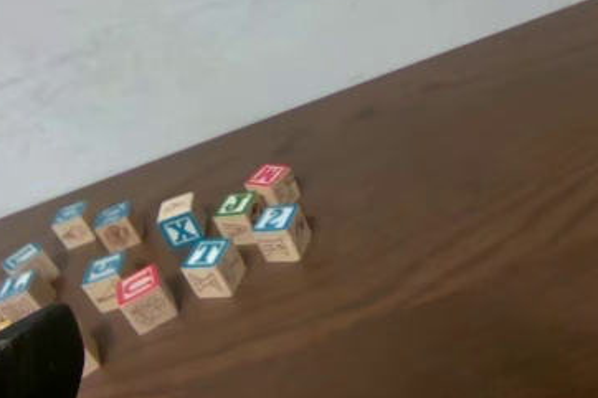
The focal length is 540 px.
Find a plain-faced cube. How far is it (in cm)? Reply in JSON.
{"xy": [283, 230], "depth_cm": 37.6}
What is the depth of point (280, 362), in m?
0.316
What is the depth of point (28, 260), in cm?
45.3
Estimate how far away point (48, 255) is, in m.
0.509
